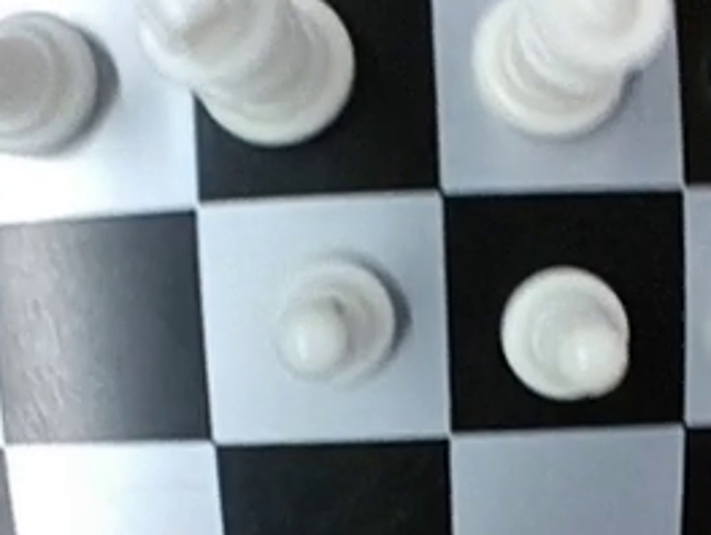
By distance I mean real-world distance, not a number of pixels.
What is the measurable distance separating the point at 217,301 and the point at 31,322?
0.027m

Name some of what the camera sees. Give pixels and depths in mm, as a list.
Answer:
- flat black-and-light-grey checkered chessboard (366, 530): 121 mm

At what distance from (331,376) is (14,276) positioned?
4.6cm

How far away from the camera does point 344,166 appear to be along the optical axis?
0.118 metres

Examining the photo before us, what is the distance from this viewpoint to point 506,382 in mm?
118

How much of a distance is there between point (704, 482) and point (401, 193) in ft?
0.185

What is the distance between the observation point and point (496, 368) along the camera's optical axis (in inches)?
4.66

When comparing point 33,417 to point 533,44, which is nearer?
point 533,44

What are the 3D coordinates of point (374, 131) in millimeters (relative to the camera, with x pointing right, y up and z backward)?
(2, 17, -118)

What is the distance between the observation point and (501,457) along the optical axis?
0.390 feet

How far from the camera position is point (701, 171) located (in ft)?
0.376

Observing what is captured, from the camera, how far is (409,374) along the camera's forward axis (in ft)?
0.391

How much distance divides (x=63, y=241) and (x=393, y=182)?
0.148ft

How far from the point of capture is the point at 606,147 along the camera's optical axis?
115mm

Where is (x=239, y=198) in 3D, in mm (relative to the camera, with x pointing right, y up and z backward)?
(-15, 9, -119)

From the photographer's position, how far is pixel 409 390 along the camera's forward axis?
0.119m
